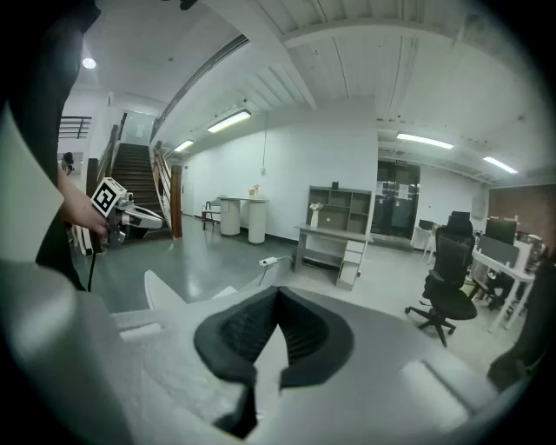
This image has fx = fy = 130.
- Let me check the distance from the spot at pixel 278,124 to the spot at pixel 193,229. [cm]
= 285.1
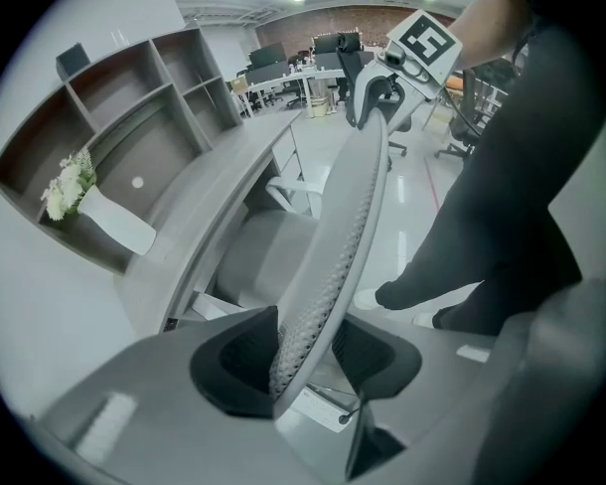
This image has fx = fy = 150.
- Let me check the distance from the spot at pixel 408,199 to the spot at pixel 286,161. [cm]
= 103.7
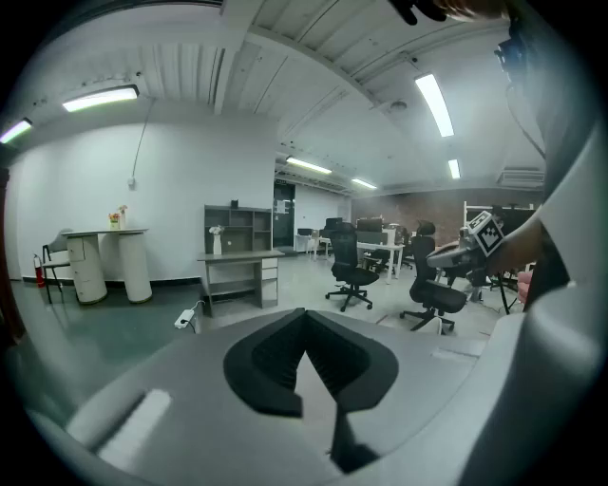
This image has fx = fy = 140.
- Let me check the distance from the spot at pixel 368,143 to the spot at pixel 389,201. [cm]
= 320.7
